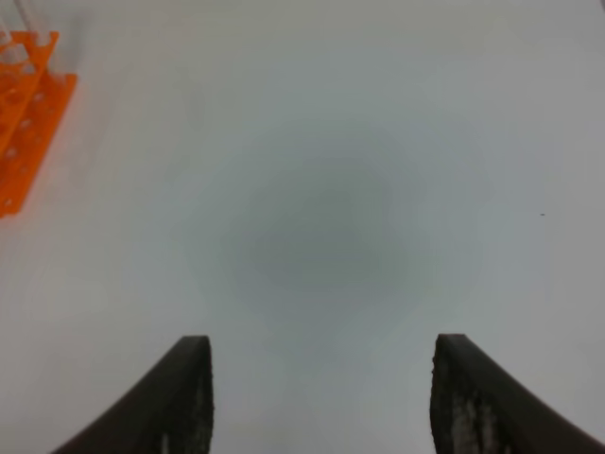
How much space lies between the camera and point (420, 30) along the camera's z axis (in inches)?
22.40

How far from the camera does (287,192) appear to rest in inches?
17.71

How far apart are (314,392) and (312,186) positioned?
0.165m

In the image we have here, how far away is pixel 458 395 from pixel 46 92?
0.485 meters

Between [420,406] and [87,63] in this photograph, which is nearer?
[420,406]

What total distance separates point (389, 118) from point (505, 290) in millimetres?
182

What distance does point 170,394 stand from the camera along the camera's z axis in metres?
0.091

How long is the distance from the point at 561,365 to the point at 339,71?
0.315m

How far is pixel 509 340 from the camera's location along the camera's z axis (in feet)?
1.225

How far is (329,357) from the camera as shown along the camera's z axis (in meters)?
0.369

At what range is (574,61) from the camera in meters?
0.537

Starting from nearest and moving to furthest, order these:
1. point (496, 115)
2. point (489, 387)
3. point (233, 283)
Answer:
point (489, 387) → point (233, 283) → point (496, 115)

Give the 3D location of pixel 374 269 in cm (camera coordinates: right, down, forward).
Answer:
(5.0, 2.9, 40.7)

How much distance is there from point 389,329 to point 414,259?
0.192 ft

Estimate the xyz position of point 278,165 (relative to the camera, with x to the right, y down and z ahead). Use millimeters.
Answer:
(-21, -50, 467)

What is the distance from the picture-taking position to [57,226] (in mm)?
438

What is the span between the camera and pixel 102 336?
0.383m

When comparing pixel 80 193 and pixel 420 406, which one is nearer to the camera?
pixel 420 406

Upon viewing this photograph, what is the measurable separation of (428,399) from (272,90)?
30.3 cm

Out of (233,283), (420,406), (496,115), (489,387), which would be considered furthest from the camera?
(496,115)

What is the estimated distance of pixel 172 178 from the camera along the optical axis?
462mm

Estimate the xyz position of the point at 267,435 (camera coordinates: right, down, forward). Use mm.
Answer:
(-22, 122, 342)

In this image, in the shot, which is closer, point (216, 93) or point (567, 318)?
point (567, 318)
